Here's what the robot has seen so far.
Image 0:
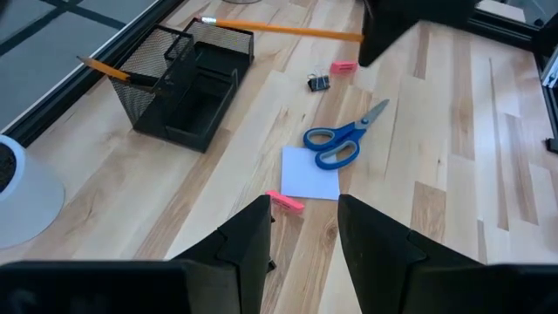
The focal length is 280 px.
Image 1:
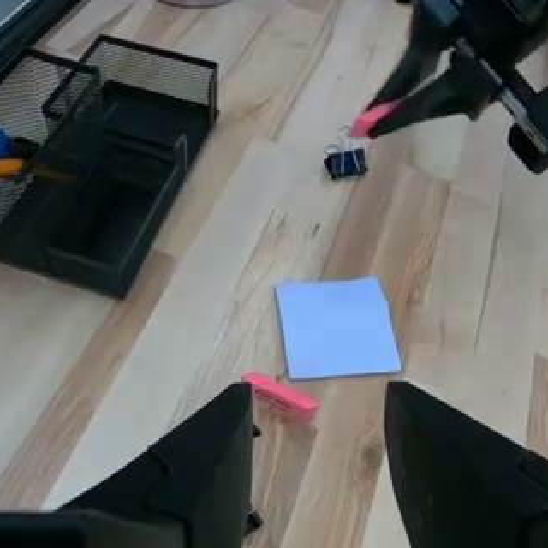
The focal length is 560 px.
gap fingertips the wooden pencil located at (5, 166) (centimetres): 25
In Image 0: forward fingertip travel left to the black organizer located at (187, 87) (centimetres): 31
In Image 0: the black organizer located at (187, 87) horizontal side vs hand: left
